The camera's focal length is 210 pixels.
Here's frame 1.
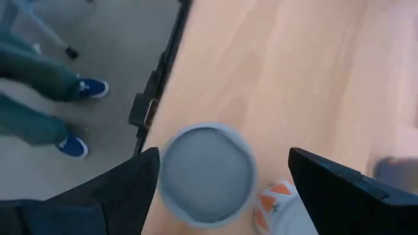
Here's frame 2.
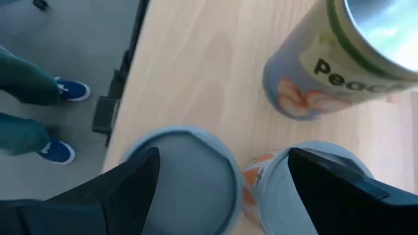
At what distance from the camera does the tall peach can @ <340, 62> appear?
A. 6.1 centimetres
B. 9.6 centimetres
B
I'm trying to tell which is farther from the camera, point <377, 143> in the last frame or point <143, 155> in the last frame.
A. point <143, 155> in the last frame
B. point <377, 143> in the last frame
B
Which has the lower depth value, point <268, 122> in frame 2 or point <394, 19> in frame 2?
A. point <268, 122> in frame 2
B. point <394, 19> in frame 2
B
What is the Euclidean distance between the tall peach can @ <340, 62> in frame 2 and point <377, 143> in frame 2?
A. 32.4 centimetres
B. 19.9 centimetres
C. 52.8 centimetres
A
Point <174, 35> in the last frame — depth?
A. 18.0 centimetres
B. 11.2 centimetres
A
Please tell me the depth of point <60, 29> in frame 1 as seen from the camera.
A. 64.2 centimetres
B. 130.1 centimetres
B
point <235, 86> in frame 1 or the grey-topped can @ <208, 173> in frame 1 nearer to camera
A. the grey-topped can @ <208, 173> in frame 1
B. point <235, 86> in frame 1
A
